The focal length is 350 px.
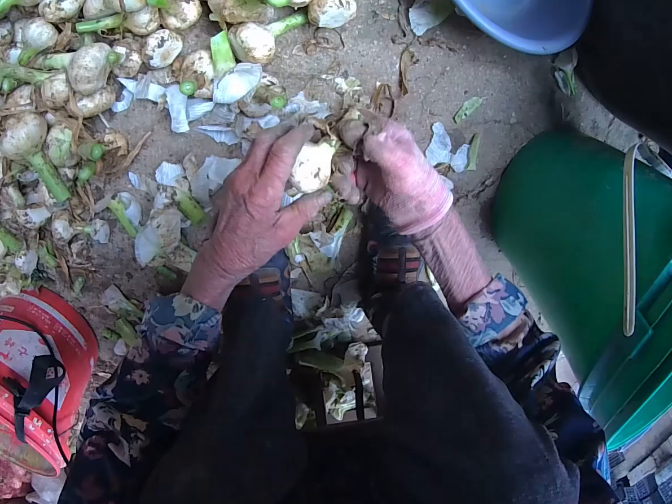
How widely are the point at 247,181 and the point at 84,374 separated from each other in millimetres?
452

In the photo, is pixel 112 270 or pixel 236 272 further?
pixel 112 270

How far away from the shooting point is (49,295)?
1.349 ft

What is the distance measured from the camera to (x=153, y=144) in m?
0.36

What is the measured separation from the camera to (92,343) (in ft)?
1.53

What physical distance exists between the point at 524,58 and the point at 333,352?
0.54 m

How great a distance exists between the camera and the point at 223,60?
284mm

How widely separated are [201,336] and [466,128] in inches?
15.29

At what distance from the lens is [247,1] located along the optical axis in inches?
9.37

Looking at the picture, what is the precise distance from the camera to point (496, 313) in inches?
11.68

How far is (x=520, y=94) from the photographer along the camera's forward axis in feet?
1.26

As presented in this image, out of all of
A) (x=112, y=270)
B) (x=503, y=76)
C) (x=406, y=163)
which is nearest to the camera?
(x=406, y=163)

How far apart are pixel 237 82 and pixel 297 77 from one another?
7.2 centimetres

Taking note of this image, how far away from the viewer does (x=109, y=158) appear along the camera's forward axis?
1.019 feet

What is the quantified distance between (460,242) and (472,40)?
0.830 feet

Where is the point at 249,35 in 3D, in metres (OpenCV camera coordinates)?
(-0.074, -0.206, 0.276)

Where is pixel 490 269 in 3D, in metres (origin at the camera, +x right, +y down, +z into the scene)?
(0.263, 0.028, 0.546)

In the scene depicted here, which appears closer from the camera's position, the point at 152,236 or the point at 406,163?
the point at 406,163

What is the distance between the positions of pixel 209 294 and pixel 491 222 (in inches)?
16.48

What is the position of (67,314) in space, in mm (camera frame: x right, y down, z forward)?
(-424, 100, 427)

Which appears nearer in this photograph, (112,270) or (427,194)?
(427,194)

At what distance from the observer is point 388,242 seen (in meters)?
0.43

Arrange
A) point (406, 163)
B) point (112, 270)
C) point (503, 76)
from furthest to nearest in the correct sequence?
point (112, 270) → point (503, 76) → point (406, 163)
